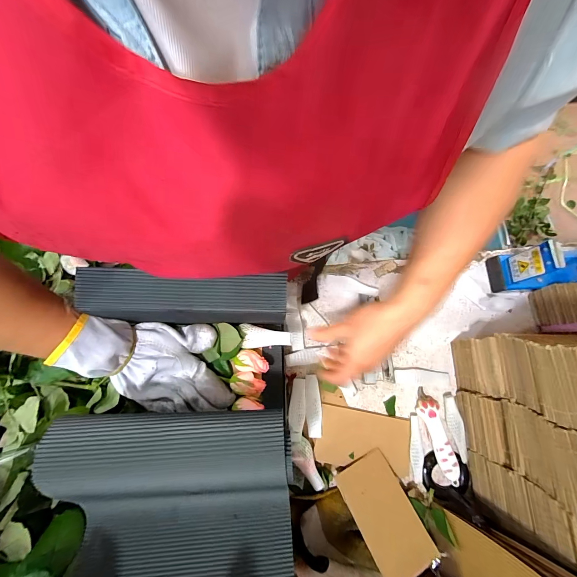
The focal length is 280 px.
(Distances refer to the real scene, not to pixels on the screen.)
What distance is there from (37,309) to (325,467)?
417 mm

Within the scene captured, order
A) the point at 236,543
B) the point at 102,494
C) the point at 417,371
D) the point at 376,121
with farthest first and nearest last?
the point at 417,371 > the point at 236,543 > the point at 102,494 > the point at 376,121

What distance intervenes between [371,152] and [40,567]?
45.8cm

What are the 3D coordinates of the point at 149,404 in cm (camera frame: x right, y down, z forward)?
(-17.9, 15.0, 36.6)

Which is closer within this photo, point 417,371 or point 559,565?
point 559,565

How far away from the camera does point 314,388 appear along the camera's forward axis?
437 millimetres

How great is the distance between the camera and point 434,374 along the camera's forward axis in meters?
0.46

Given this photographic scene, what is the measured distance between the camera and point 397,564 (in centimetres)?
35.7

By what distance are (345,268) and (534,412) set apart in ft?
1.00

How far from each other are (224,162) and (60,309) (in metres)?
0.28

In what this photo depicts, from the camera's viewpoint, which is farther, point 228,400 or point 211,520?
point 228,400

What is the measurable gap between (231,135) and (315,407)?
39.9 centimetres

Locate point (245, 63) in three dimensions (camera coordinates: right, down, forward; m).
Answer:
(-0.020, -0.103, 0.130)

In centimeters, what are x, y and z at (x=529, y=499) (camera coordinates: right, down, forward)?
(27.3, 23.9, 32.2)

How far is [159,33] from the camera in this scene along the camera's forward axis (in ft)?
0.36

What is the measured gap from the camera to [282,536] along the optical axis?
28.4cm

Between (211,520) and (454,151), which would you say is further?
(211,520)

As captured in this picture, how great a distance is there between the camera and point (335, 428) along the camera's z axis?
1.417 feet

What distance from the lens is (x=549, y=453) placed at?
0.30m

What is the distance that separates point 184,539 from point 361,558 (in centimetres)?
23.7

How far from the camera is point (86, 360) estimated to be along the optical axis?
12.10 inches

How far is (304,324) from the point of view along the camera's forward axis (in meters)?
0.47

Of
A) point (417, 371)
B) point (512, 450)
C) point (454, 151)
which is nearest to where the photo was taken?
point (454, 151)
